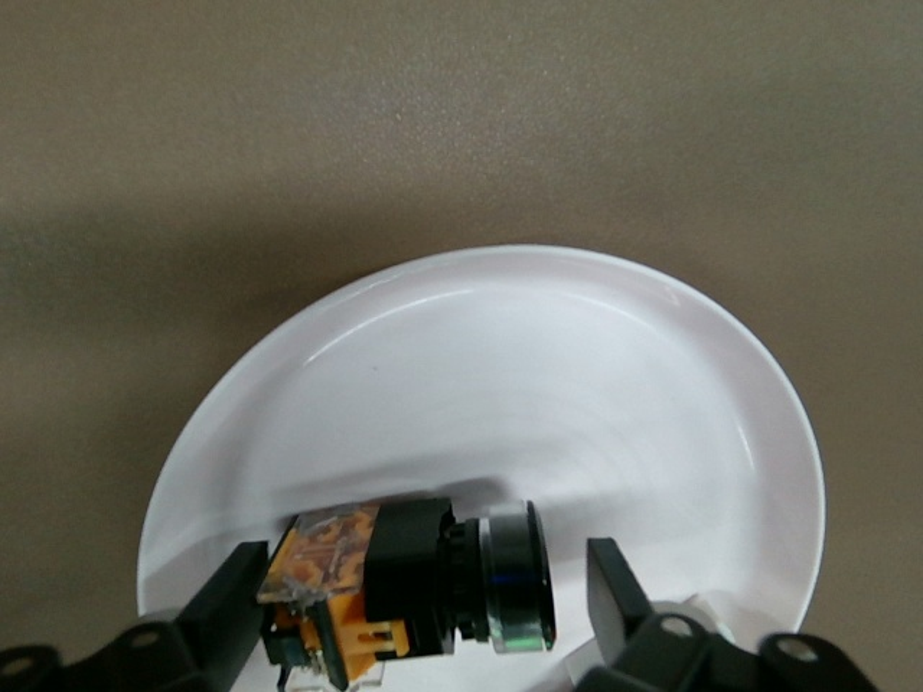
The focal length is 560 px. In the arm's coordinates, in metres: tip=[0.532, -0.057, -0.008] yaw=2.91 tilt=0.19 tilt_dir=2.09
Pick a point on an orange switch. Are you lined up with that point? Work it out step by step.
Orange switch: pixel (411, 584)
Where the gripper would land: (427, 551)
Error right in the picture: about -0.006 m
Error up in the picture: about 0.017 m (as if seen from straight overhead; perspective puts the point's pixel below the landing spot)
Picture right, in the arm's axes = (cos(yaw), sin(yaw)) = (cos(2.91), sin(2.91)) = (-0.973, 0.230)
Picture up, in the arm's axes = (-sin(yaw), cos(yaw)) = (-0.230, -0.973)
Move = error right * picture right + error up * picture up = -0.006 * (-0.973, 0.230) + 0.017 * (-0.230, -0.973) = (0.002, -0.018) m
Target = tip + move = (0.532, -0.057) + (0.002, -0.018) = (0.534, -0.075) m
Distance to move = sqrt(0.002^2 + (-0.018)^2) = 0.018 m
Lined up (within 0.02 m)? 0.018 < 0.02, so yes
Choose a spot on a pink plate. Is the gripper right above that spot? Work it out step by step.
Pink plate: pixel (505, 375)
Where the gripper would land: (427, 551)
Error right in the picture: about 0.022 m
Error up in the picture: about 0.055 m
Picture right, in the arm's axes = (cos(yaw), sin(yaw)) = (cos(2.91), sin(2.91)) = (-0.973, 0.230)
Picture up, in the arm's axes = (-sin(yaw), cos(yaw)) = (-0.230, -0.973)
Move = error right * picture right + error up * picture up = 0.022 * (-0.973, 0.230) + 0.055 * (-0.230, -0.973) = (-0.034, -0.048) m
Target = tip + move = (0.532, -0.057) + (-0.034, -0.048) = (0.498, -0.105) m
Distance to move = sqrt((-0.034)^2 + (-0.048)^2) = 0.059 m
Lined up (within 0.02 m)? 0.059 >= 0.02, so no
